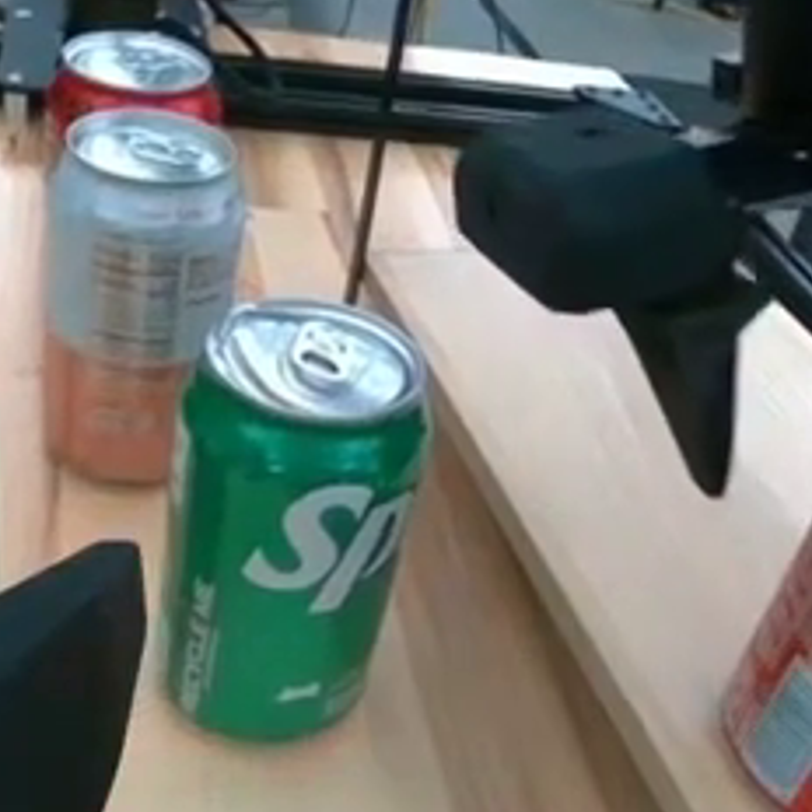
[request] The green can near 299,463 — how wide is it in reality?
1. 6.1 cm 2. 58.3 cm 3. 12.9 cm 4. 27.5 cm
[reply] 1
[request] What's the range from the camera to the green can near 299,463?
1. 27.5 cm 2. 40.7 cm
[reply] 1
